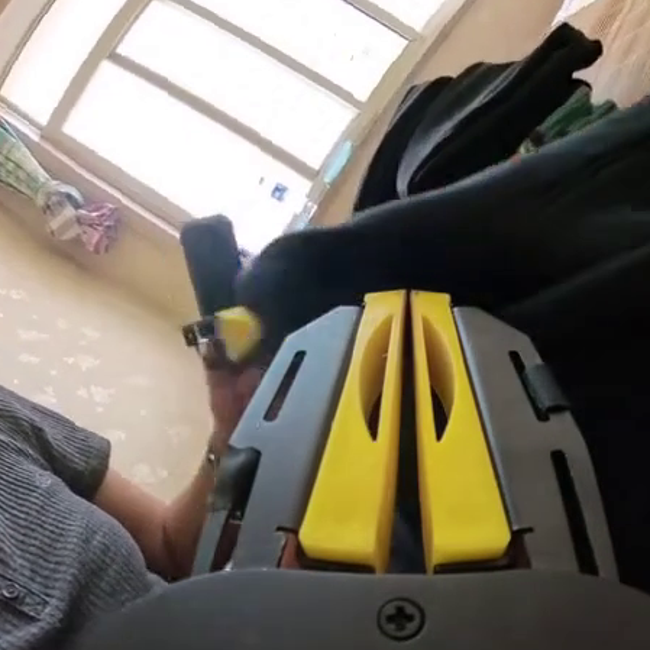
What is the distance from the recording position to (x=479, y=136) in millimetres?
562

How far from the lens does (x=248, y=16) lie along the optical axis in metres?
1.929

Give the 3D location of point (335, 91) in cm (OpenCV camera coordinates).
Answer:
(1.6, -125.4, 198.2)

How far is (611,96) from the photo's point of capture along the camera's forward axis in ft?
1.766

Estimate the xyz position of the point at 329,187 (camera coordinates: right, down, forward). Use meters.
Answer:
(0.008, -0.691, 1.977)

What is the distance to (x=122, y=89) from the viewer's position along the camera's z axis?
203.6cm

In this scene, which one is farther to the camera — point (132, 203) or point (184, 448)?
point (132, 203)

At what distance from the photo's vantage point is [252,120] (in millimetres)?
2061

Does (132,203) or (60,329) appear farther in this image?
(132,203)

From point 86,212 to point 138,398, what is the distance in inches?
43.34

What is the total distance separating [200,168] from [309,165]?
60.7 cm

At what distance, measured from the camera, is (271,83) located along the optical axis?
2015 millimetres

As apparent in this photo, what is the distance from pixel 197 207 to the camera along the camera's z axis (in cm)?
215.5

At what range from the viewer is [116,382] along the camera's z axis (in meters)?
1.359

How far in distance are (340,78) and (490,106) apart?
176.4 cm

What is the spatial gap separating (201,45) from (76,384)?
1.929m

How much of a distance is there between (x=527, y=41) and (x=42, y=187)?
264.3 centimetres

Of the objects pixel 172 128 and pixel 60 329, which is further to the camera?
pixel 172 128

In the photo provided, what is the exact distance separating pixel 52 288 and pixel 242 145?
1.206 meters

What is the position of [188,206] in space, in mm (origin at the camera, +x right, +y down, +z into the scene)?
(-767, -640, 2146)

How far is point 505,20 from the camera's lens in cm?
164.2
